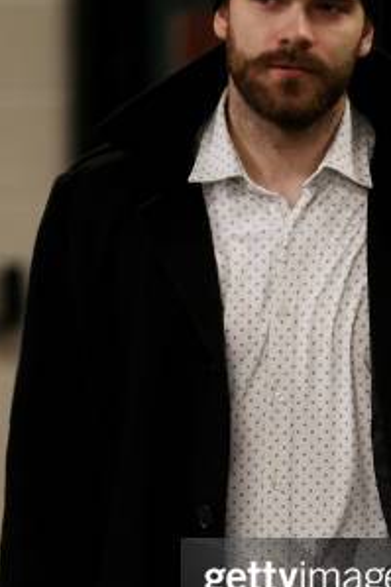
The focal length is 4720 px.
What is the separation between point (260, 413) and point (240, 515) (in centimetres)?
11

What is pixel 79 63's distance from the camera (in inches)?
376

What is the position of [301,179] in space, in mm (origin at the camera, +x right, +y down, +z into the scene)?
(116, -124, 5143)

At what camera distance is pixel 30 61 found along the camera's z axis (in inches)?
373

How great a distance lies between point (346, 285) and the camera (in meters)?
5.10

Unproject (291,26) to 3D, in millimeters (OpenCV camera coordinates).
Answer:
(101, -280, 4951)

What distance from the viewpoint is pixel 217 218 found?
5147mm

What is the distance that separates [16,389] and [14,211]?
4.35 m

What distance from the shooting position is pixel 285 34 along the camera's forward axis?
4941 mm

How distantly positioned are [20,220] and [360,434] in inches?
177

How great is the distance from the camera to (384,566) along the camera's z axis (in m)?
5.02

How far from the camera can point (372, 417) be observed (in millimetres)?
5010

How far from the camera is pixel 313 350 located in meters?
5.02

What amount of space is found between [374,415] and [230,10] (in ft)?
1.52

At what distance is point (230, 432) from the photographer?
4.98 meters

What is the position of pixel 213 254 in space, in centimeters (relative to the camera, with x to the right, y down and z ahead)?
(2, -4, 504)

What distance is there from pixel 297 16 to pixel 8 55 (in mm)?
4531

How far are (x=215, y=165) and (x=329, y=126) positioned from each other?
0.43ft
